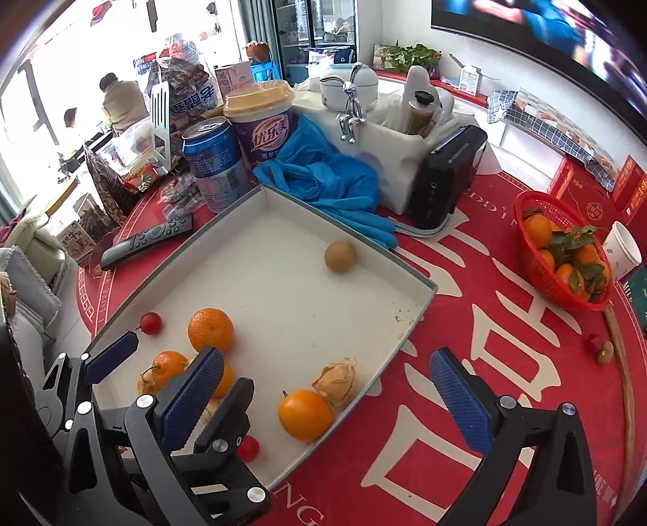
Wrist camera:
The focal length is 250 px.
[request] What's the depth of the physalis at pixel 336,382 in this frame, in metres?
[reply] The physalis at pixel 336,382 sits about 0.153 m away.
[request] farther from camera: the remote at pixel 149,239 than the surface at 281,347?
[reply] Yes
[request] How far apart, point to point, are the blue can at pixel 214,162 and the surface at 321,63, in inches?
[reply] About 78.9 in apart.
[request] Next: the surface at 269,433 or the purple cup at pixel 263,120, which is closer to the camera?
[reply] Looks like the surface at 269,433.
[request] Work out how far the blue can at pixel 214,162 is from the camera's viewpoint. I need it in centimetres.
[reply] Roughly 22.6 cm.
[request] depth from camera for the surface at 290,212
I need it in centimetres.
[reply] 25.3 cm from the camera.
